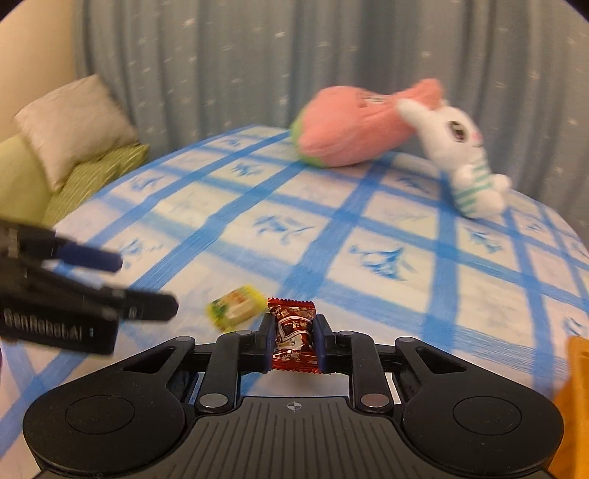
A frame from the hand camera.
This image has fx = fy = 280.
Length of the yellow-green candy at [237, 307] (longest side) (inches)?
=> 1.7 in
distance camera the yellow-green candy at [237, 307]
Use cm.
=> 18.6 cm
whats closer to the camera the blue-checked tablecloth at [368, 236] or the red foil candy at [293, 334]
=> the red foil candy
